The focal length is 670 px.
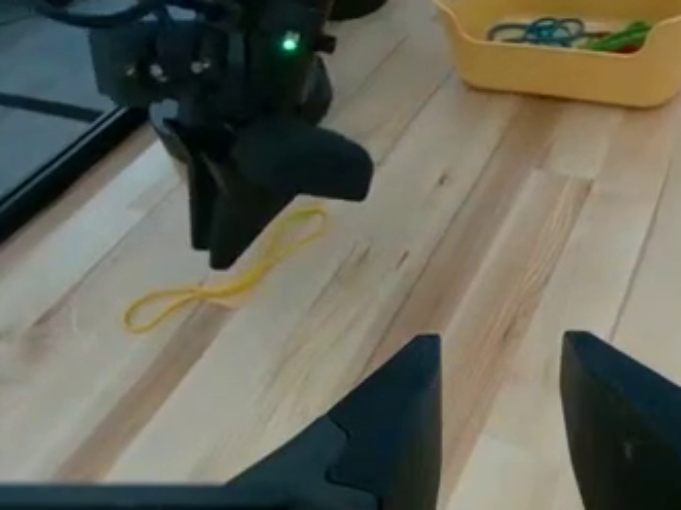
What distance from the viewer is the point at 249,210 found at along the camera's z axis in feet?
1.264

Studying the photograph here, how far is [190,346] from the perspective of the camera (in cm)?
42.3

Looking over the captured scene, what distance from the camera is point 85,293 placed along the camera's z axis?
0.485 m

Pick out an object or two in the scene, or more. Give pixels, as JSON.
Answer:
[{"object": "band", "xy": [223, 282]}]

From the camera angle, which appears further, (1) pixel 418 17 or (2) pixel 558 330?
(1) pixel 418 17

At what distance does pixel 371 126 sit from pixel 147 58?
23.8cm

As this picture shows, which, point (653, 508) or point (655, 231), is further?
point (655, 231)

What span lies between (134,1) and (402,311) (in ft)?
0.707

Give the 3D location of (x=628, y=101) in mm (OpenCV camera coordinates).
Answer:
(215, -115, 469)

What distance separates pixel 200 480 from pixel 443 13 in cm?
37.2

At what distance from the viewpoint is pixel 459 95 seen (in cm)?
54.3

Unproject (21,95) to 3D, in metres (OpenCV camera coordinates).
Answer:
(-1.232, -0.628, 2.824)

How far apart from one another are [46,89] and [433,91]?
2.606 metres

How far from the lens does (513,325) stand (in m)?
0.368

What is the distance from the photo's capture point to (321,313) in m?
0.413

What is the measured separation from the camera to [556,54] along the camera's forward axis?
472 mm

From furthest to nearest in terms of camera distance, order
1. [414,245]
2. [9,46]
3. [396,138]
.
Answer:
[9,46] → [396,138] → [414,245]

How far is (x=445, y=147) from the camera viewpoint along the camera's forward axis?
500 millimetres
